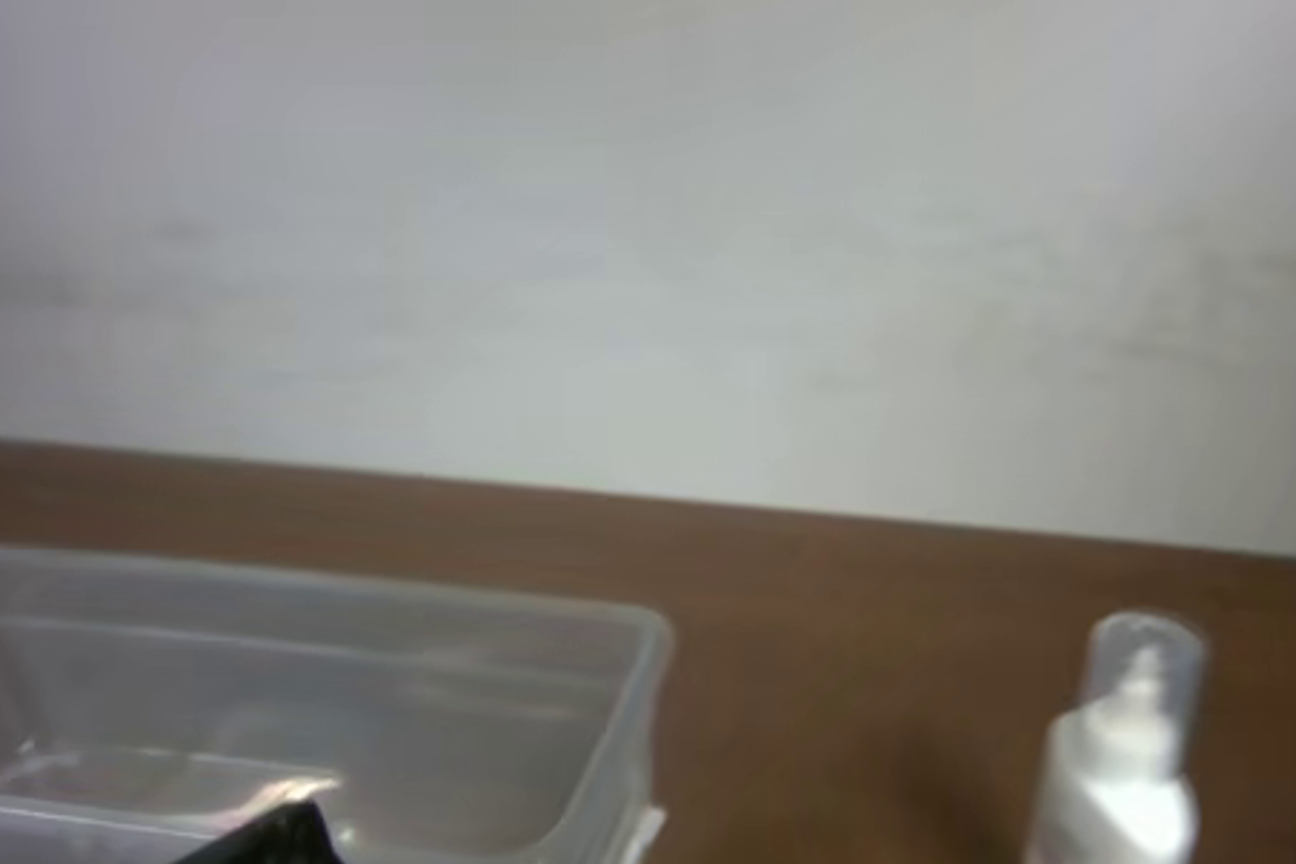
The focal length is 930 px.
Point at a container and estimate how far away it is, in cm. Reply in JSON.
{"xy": [124, 699], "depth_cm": 41.6}
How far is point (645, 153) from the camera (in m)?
0.568
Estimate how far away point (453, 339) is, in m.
0.644
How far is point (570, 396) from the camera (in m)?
0.647
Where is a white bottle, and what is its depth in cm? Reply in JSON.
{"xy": [1117, 811], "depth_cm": 26.3}
